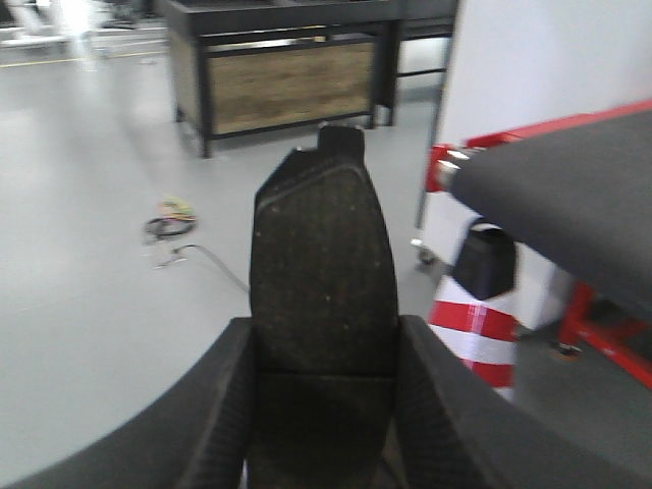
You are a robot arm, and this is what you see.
distance between pixel 214,56 and pixel 633,33 (m) = 2.1
depth of pixel 214,56 (m) = 2.7
depth offset pixel 152,225 relative to pixel 633,33 (m) = 1.1
depth separation pixel 372,280 to pixel 594,425 (m) = 1.2
pixel 321,179 or pixel 532,340 in front = pixel 321,179
